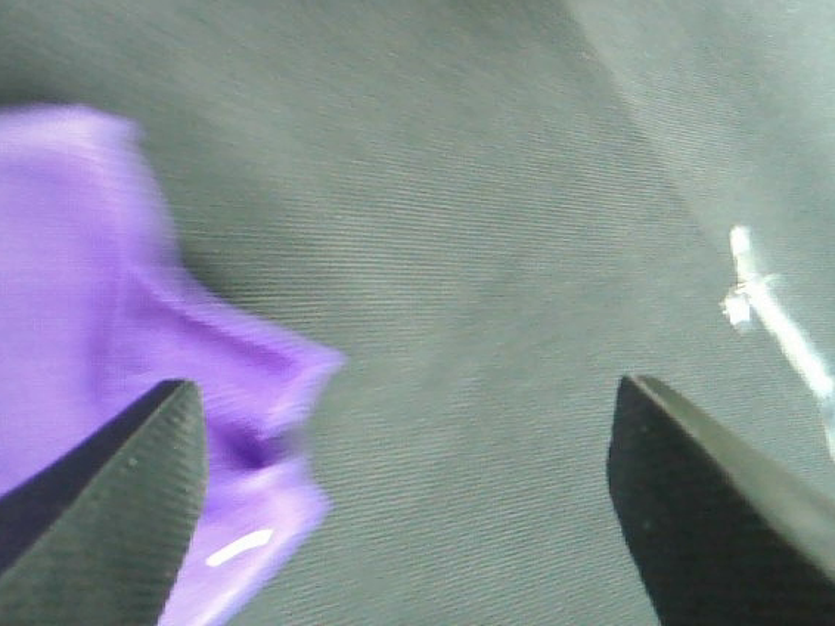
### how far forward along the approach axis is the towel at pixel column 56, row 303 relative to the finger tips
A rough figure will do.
11 centimeters ahead.

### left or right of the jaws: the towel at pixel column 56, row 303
Left, as far as I can tell.

